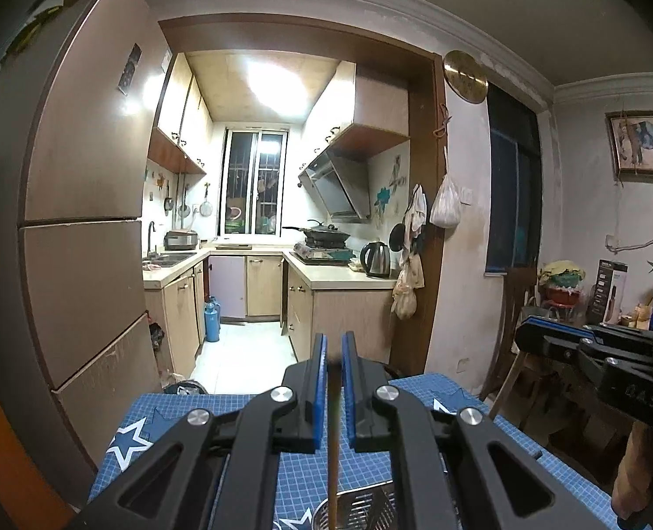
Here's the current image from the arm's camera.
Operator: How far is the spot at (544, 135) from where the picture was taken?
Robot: 1466 millimetres
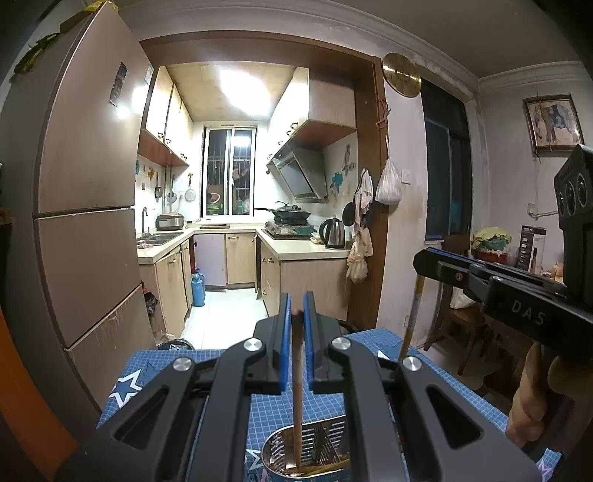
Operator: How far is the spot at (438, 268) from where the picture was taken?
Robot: 127 millimetres
